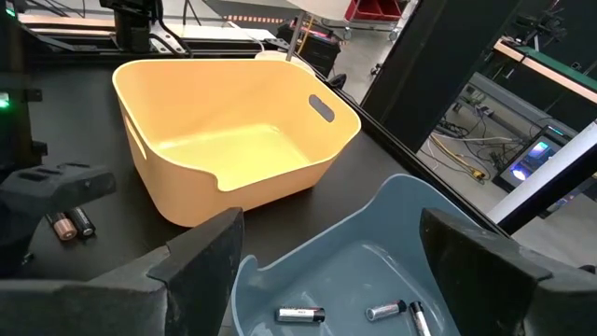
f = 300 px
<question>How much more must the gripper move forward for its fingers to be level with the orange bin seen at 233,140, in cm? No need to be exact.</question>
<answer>39 cm.</answer>
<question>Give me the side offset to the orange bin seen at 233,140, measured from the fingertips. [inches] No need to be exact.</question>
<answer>5 in left.</answer>
